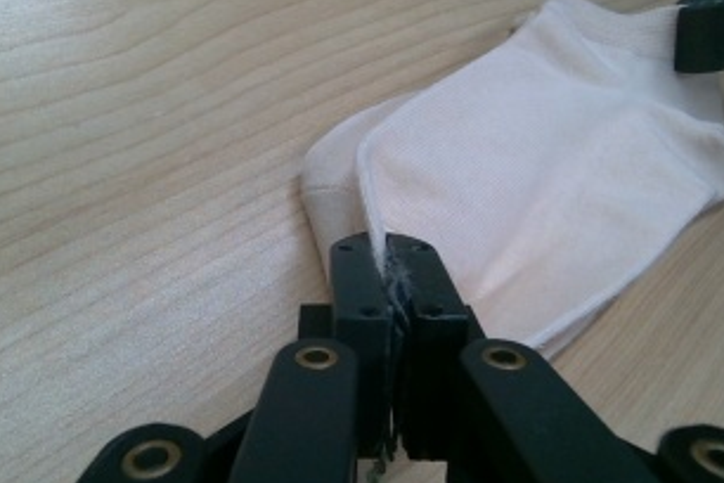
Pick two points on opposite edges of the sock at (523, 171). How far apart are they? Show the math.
Actual size ≈ 8.1 cm
Opposite edges: (462, 70), (604, 305)
Size in pixels = √((604 - 462)² + (305 - 70)²) = 275 px
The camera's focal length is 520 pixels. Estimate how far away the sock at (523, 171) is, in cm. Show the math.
Distance from the camera = focal length × actual size / size in pixels = 520 × 8.1 / 275 = 15.3 cm
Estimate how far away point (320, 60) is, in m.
0.158
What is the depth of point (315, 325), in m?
0.089
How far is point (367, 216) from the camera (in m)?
0.108
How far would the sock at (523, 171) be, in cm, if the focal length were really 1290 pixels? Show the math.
Distance from the camera = focal length × actual size / size in pixels = 1290 × 8.1 / 275 = 38.0 cm
